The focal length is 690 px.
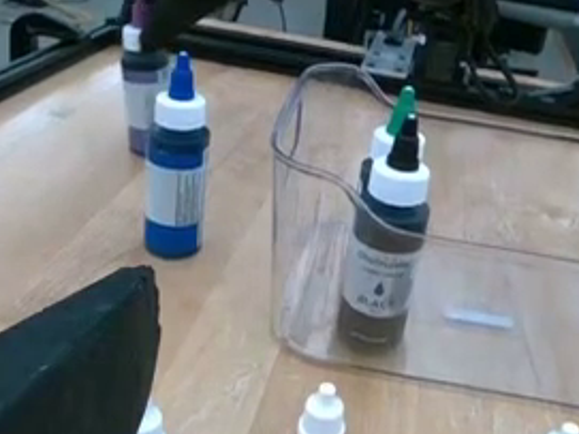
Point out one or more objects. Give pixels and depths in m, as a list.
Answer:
- table (71, 214): 0.441 m

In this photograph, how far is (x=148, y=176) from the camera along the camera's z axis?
1.283 feet

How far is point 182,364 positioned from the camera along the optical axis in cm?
33.6

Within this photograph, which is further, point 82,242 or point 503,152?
point 503,152

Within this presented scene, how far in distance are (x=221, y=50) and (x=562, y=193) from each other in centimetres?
39.6

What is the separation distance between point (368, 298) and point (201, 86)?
0.41m

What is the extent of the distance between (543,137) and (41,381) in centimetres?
66.1

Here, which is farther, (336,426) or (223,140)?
(223,140)

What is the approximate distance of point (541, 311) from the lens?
0.40m

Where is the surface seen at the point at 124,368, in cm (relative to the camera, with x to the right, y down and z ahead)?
(-2.1, 2.0, 9.4)

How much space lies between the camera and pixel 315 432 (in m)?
0.26

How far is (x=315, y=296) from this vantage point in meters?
0.38

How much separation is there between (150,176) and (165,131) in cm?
3.1

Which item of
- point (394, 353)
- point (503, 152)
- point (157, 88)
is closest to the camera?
point (394, 353)

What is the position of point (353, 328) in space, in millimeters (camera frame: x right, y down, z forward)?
(32, 53, 341)

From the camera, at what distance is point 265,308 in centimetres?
38.0

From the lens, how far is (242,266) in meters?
0.41

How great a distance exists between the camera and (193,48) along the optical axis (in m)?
0.76
